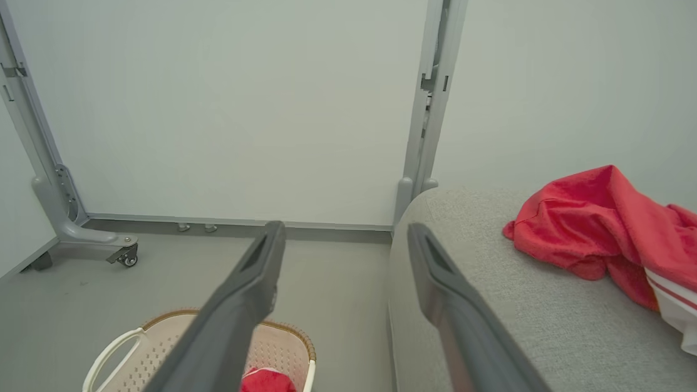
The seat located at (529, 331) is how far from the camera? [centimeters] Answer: 27.4 cm
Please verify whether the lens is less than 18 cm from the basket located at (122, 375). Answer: No
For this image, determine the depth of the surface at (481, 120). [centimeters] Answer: 76.8 cm
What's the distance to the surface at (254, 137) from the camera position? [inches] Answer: 30.7 in
